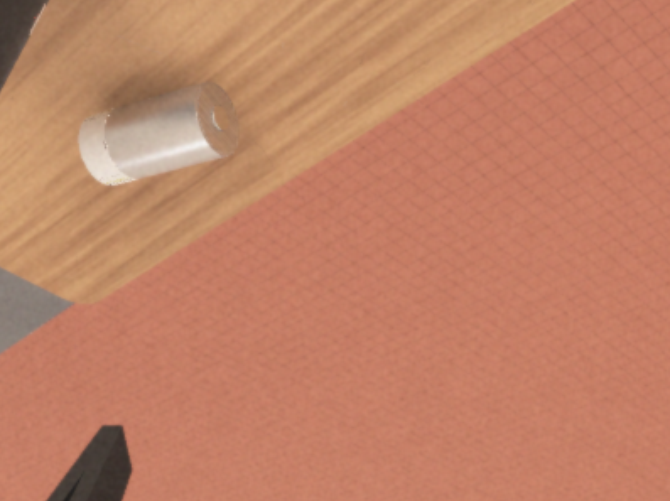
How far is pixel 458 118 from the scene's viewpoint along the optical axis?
1.539 metres

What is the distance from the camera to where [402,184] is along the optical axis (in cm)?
170.1

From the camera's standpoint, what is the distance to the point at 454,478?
281.7cm

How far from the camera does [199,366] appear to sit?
239.7cm

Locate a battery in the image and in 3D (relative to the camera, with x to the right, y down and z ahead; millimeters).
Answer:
(159, 134), at (-73, -49, 372)

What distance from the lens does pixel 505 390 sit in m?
2.318

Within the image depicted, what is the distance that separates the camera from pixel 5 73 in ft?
0.941
